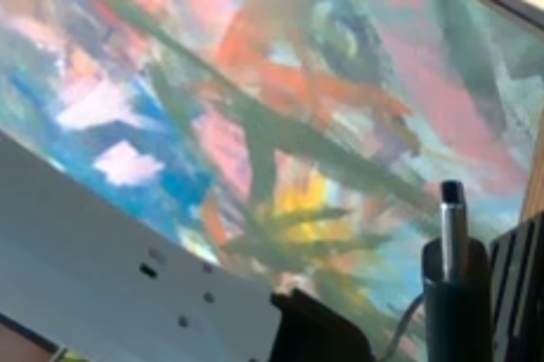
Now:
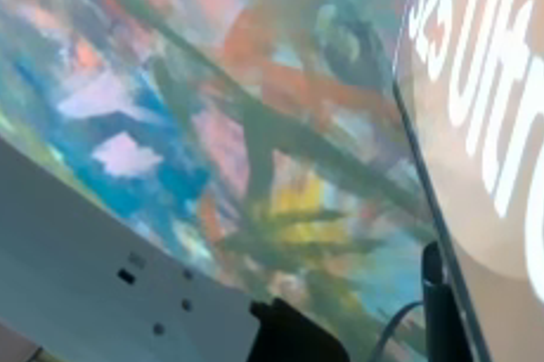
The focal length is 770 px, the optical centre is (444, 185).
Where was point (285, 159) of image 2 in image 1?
[287, 159]
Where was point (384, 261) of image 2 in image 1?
[391, 256]
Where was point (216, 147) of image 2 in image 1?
[217, 151]
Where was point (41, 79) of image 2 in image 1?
[38, 92]
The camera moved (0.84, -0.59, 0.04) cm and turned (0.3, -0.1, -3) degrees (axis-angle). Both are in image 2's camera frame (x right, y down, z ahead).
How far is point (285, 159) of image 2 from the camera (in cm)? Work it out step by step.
Same point in image 1: (287, 159)
Lens distortion: small
Without the rotation = (287, 159) rotated by (-0.3, 0.1, 3) degrees = (290, 155)
Parallax in x = 290 - 285 = 5 px, too small to triangulate
Depth by eye ≈ 119.7 cm
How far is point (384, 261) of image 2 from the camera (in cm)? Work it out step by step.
Same point in image 1: (391, 256)
Lens distortion: small
Without the rotation = (391, 256) rotated by (-0.3, 0.1, 3) degrees = (389, 257)
Parallax in x = 389 - 384 = 5 px, too small to triangulate
Depth by eye ≈ 130.6 cm
